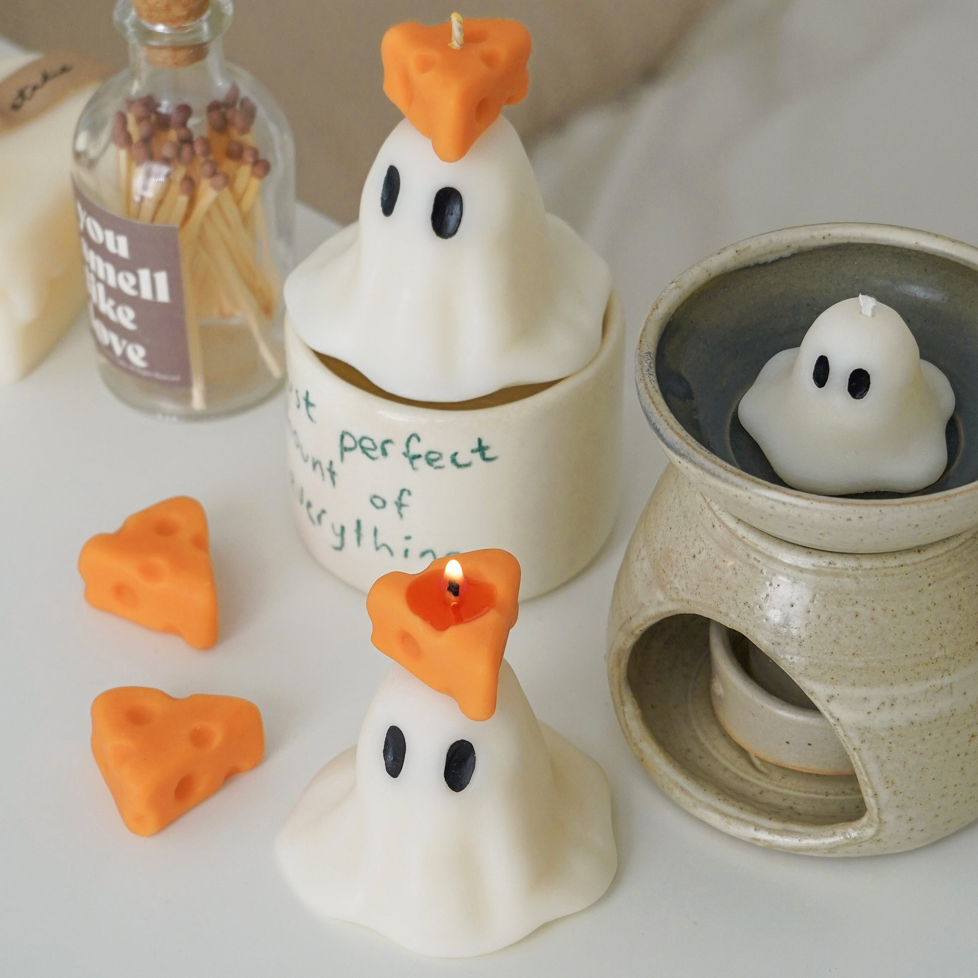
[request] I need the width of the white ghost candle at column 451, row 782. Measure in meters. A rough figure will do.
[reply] around 0.08 meters
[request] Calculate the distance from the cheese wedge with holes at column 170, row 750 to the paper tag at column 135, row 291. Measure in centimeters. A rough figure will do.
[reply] around 13 centimeters
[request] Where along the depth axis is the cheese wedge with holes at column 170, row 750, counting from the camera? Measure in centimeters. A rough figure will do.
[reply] around 43 centimeters
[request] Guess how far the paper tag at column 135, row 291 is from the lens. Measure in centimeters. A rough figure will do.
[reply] around 50 centimeters
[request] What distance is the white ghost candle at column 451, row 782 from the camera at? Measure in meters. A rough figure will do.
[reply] around 0.40 meters
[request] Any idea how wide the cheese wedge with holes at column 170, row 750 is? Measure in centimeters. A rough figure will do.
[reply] around 4 centimeters
